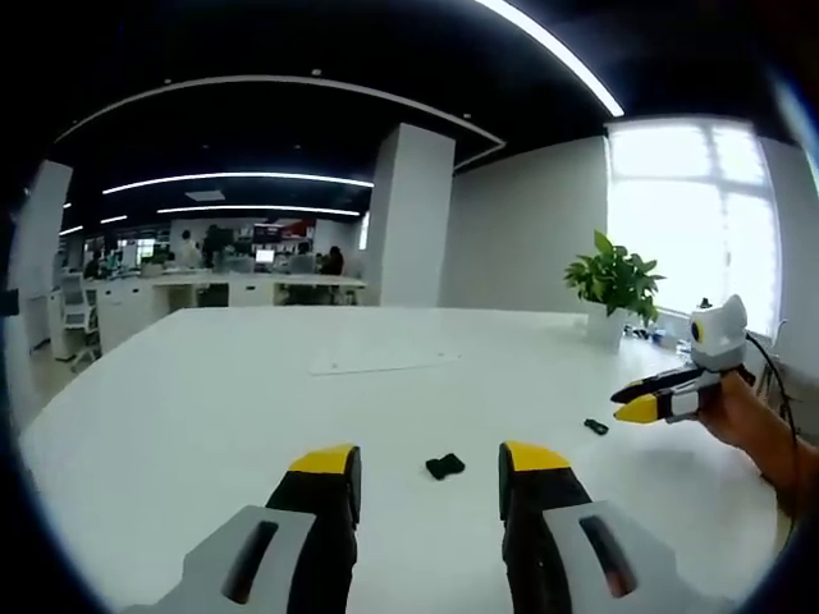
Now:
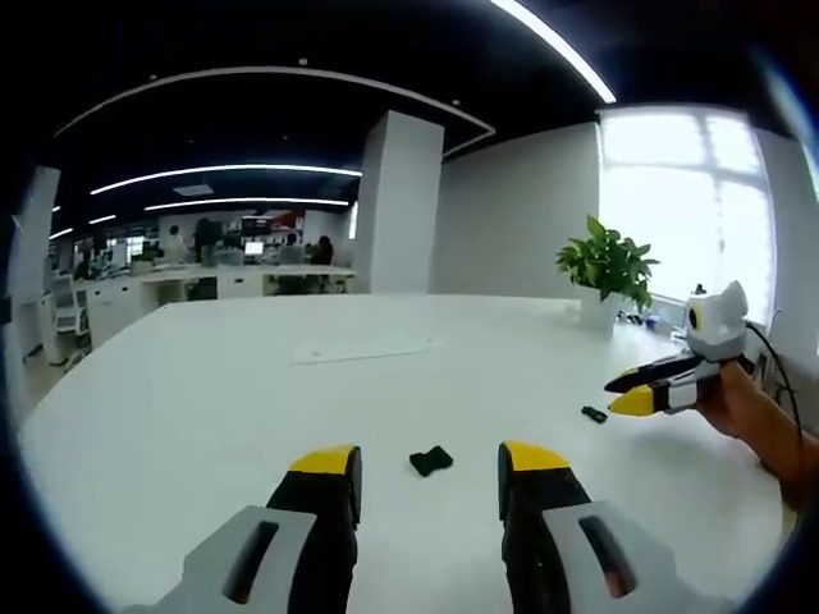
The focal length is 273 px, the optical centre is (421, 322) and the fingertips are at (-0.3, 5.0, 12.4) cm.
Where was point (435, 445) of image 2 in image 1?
[449, 453]
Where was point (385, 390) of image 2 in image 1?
[399, 401]
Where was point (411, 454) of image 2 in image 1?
[427, 460]
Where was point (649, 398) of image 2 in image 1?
[653, 406]
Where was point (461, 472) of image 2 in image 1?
[471, 477]
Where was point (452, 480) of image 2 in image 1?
[462, 483]
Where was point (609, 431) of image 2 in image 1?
[612, 442]
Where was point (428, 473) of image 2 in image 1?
[441, 478]
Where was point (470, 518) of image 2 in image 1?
[477, 522]
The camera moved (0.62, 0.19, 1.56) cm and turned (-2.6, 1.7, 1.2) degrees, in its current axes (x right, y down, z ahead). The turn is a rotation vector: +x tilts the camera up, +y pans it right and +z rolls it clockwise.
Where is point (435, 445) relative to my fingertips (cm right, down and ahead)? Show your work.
In image 1: (449, 453)
Lens distortion: small
Corrected for the turn = (449, 453) rotated by (2.6, -1.7, -1.2) degrees = (443, 437)
Parallax in x = 443 - 435 = 8 px, too small to triangulate
Estimated depth ≈ 20.5 cm
Right of the camera ≈ 1.1 cm
Down from the camera ≈ 10.0 cm
From the fingertips = (right, down, depth) - fingertips = (1.1, 10.0, 20.5) - (-0.3, 5.0, 12.4) = (1.4, 5.0, 8.1) cm
Between the fingers? no
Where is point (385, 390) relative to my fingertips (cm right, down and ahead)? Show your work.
In image 1: (399, 401)
Lens distortion: small
Corrected for the turn = (399, 401) rotated by (2.6, -1.7, -1.2) degrees = (393, 388)
Parallax in x = 393 - 385 = 8 px, too small to triangulate
Estimated depth ≈ 28.9 cm
Right of the camera ≈ -3.9 cm
Down from the camera ≈ 7.4 cm
From the fingertips = (right, down, depth) - fingertips = (-3.9, 7.4, 28.9) - (-0.3, 5.0, 12.4) = (-3.6, 2.4, 16.5) cm
Between the fingers? no
